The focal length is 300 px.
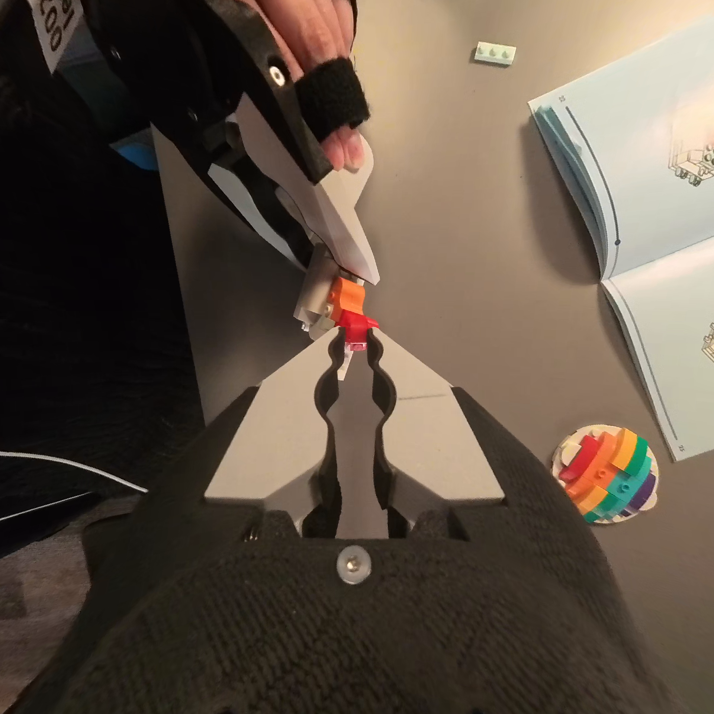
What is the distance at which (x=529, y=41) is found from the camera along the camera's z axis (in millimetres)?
192

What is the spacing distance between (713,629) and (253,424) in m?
0.325

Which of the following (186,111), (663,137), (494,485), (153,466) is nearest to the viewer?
(494,485)

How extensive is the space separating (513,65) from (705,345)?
0.706ft

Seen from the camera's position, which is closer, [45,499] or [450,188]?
[450,188]

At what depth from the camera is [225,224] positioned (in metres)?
0.218

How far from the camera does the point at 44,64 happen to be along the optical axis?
11.4 centimetres

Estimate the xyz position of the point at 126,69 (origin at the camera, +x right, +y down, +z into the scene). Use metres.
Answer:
(-0.105, -0.131, 0.137)

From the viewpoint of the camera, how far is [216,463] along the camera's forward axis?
72mm

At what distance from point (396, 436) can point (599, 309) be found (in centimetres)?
19.5

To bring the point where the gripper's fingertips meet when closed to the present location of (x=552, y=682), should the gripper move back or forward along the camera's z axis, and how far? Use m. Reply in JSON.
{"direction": "back", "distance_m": 0.115}

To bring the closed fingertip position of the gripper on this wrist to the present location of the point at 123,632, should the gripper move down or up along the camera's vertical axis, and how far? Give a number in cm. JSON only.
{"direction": "down", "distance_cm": 5.3}

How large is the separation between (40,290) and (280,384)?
19.8cm

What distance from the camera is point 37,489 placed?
25.6 centimetres

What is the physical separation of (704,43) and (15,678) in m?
2.263

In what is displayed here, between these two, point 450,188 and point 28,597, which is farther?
point 28,597

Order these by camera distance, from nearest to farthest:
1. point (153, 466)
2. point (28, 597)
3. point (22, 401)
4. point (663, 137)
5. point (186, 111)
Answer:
1. point (186, 111)
2. point (663, 137)
3. point (22, 401)
4. point (153, 466)
5. point (28, 597)

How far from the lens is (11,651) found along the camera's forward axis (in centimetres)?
113.4

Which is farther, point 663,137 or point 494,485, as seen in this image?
point 663,137

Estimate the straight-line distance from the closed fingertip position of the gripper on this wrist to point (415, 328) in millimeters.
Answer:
68

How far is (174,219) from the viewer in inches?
8.70

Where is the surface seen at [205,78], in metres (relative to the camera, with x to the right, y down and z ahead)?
(-0.059, -0.109, 0.117)

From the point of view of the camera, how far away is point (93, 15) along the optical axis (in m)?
0.122

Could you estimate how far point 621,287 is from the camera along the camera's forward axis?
0.190 metres

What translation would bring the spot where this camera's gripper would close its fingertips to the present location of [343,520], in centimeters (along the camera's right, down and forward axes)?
(-1.0, 13.2, 6.4)

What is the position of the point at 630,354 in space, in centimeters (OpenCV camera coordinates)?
(17.8, -0.2, 19.5)

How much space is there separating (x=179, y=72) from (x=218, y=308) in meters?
0.131
